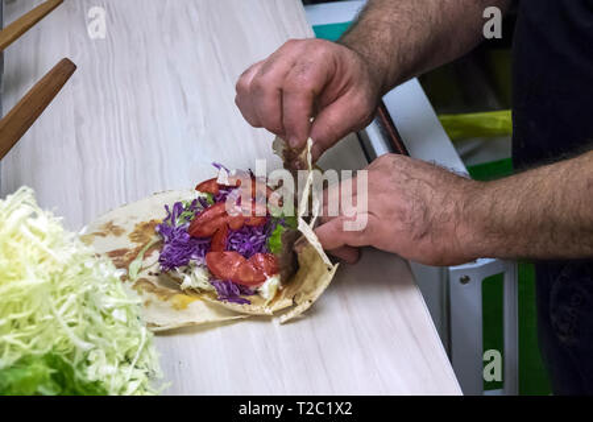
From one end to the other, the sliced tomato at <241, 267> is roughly 6.2 cm.
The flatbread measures 21.1 cm across.
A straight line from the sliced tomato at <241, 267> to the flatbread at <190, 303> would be 5.4 cm long.
